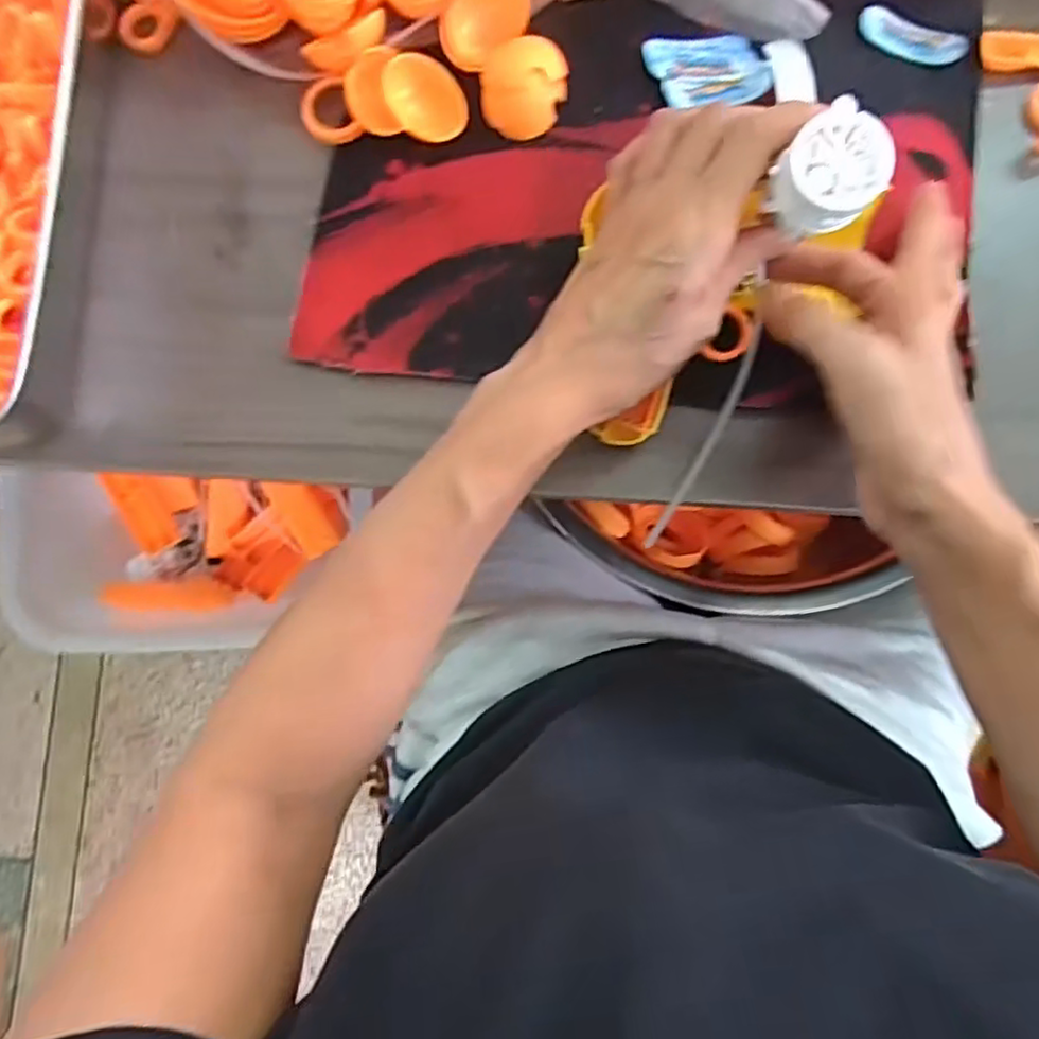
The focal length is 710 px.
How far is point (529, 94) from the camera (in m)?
0.344
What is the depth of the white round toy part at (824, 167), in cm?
26.2
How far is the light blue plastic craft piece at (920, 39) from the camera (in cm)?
35.9
